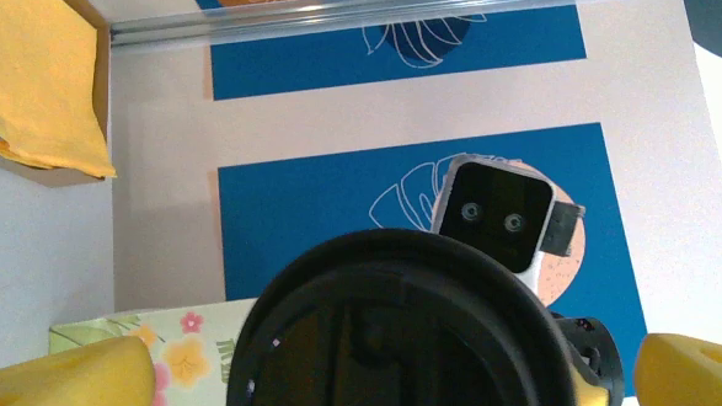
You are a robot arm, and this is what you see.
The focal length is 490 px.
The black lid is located 7mm from the end effector's fingertips.
